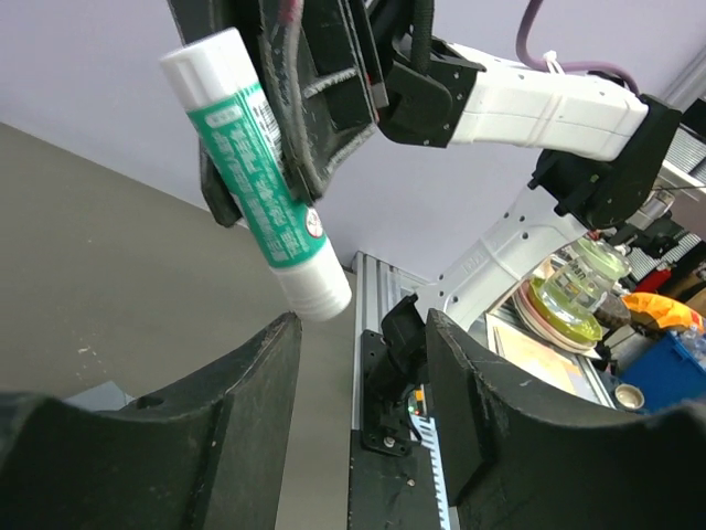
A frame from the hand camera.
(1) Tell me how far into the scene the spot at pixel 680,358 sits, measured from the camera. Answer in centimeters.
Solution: 243.6 centimeters
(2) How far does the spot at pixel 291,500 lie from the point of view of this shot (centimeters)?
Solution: 43.2 centimeters
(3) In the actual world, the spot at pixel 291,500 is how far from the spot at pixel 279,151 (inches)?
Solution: 16.5 inches
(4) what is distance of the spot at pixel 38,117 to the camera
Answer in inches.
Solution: 27.2 inches
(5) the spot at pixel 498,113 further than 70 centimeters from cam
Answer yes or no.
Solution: No
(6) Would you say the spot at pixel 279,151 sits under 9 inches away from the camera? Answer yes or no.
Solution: Yes
